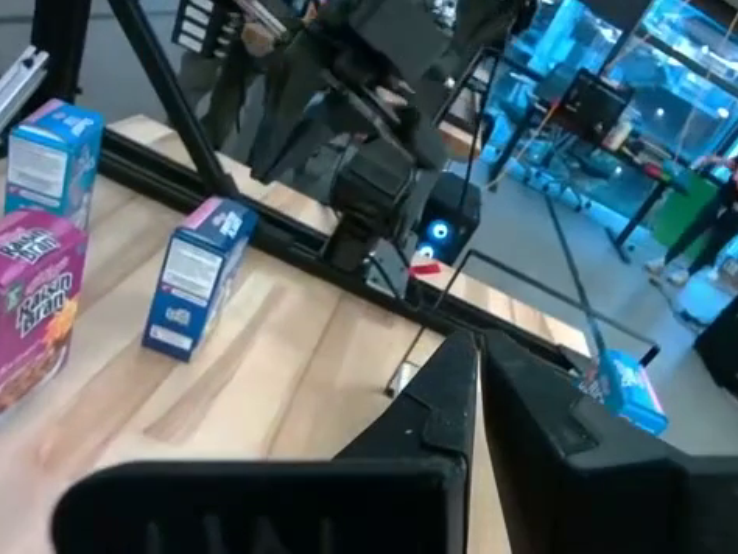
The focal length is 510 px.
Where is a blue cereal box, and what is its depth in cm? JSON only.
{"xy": [209, 241], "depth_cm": 38.0}
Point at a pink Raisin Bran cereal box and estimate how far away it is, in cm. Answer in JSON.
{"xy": [14, 266], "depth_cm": 27.5}
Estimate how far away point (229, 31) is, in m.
1.63
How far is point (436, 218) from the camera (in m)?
2.25
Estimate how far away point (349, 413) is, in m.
0.47
